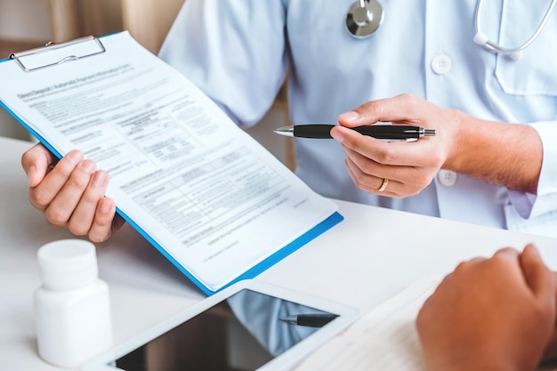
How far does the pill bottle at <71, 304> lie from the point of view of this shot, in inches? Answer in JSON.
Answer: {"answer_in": 30.3}
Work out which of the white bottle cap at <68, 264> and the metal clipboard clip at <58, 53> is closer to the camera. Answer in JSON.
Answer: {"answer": "white bottle cap"}
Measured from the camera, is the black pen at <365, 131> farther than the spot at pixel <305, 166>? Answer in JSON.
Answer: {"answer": false}
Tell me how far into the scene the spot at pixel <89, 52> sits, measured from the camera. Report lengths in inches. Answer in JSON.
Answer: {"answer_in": 40.5}
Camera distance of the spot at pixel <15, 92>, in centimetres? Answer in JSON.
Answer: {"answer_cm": 94.8}
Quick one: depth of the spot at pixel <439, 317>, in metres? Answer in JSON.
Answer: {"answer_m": 0.776}
